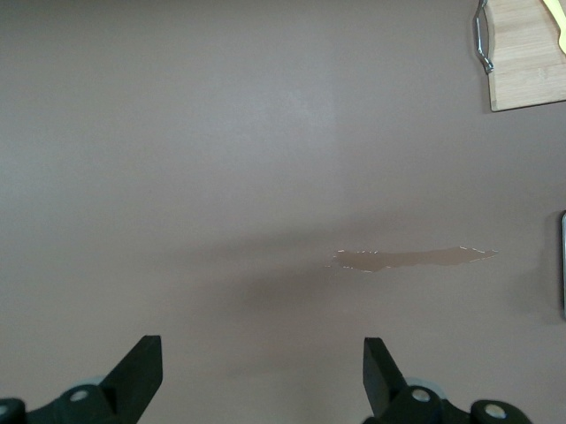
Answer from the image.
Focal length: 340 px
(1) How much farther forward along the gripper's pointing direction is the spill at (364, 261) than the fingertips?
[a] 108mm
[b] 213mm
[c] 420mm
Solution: [c]
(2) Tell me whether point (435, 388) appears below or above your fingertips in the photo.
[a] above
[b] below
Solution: [b]
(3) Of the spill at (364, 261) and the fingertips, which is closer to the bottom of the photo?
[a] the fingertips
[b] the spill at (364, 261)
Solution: [a]
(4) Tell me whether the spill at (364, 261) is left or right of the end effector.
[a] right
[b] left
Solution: [a]
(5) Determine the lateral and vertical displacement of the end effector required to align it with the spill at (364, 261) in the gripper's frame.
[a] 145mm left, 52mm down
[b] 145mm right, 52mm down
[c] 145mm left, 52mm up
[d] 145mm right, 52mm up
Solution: [b]
